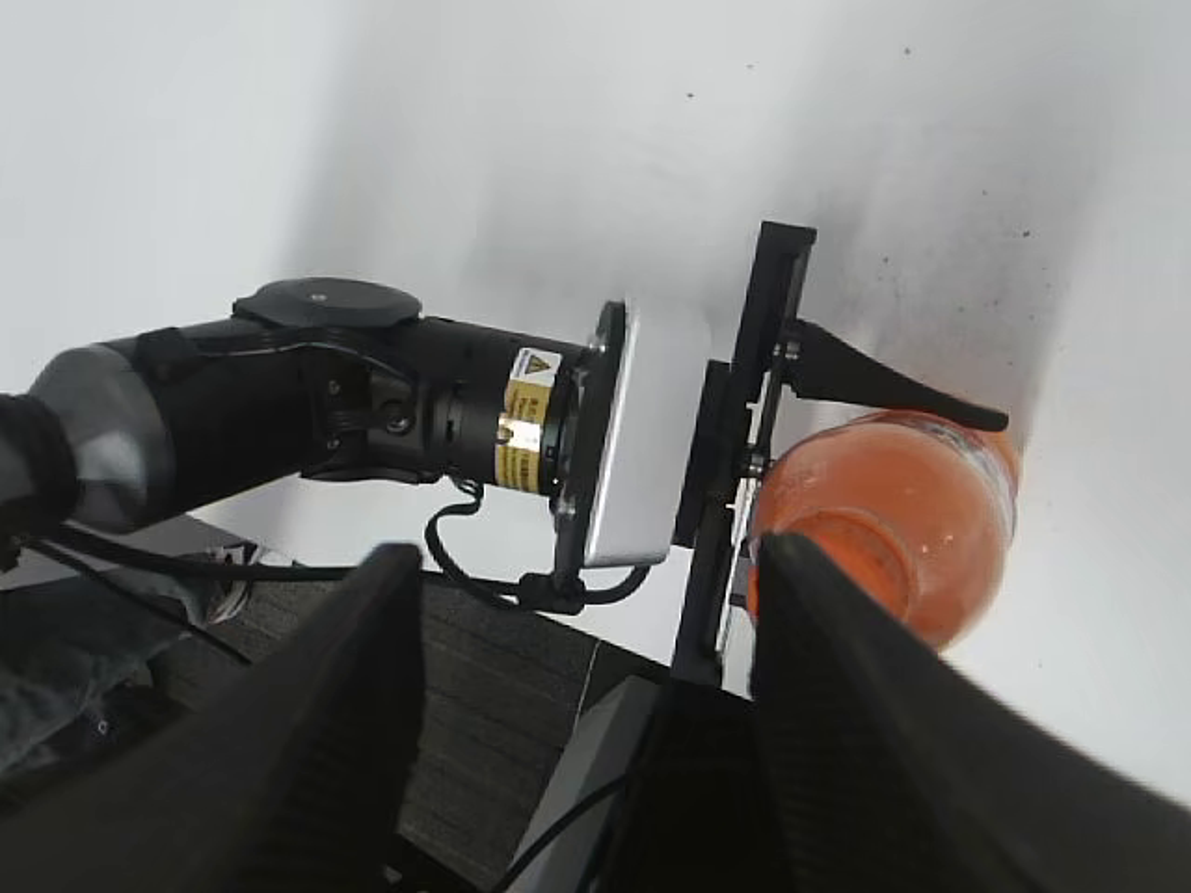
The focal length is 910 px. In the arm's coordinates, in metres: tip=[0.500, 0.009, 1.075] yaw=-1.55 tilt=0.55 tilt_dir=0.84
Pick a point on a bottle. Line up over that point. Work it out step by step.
Bottle: pixel (903, 493)
Where the gripper would land: (775, 485)
Offset right in the image ≈ 0.032 m
Offset up in the image ≈ 0.001 m
Image right, in the arm's axes = (cos(yaw), sin(yaw)) = (cos(-1.55), sin(-1.55)) = (0.021, -1.000)
Image up, in the arm's axes = (-sin(yaw), cos(yaw)) = (1.000, 0.021)
Move = offset right * image right + offset up * image up = 0.032 * (0.021, -1.000) + 0.001 * (1.000, 0.021) = (0.002, -0.032) m
New position = tip + move = (0.500, 0.009) + (0.002, -0.032) = (0.502, -0.023) m
Length of the move = sqrt(0.002^2 + (-0.032)^2) = 0.032 m
Lined up to begin with (within 0.02 m)? 0.032 >= 0.02, so no
